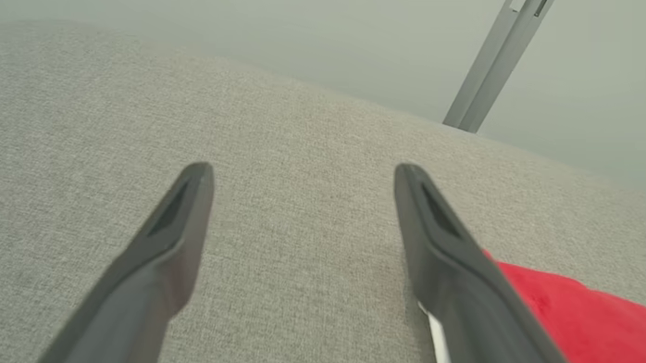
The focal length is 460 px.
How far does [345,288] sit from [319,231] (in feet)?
0.135

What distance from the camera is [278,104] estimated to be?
0.396 m

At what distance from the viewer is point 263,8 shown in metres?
0.705

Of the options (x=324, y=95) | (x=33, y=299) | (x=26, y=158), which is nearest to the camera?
(x=33, y=299)

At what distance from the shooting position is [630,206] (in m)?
0.464

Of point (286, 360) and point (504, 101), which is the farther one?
point (504, 101)

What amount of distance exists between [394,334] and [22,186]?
0.700 ft

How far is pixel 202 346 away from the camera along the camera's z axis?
20.3cm

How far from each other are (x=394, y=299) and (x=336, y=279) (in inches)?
1.34

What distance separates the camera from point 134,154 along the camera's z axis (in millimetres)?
283

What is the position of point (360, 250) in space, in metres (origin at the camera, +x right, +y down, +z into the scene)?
(0.022, 0.041, 0.282)

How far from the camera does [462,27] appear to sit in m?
0.728

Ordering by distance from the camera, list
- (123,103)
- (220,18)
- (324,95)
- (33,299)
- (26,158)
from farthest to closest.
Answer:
(220,18)
(324,95)
(123,103)
(26,158)
(33,299)

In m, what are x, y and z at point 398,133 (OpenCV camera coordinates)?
(0.069, -0.045, 0.424)

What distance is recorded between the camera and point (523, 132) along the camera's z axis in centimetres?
82.6

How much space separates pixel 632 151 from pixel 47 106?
0.911 metres

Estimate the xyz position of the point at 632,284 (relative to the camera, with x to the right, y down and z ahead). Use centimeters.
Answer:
(22.5, 7.5, 34.8)

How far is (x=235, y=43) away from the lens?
29.10 inches

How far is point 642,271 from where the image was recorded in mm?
369

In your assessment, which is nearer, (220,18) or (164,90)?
(164,90)

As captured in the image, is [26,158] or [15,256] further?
[26,158]

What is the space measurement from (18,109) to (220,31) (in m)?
0.487

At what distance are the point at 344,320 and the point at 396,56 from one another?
60.0cm
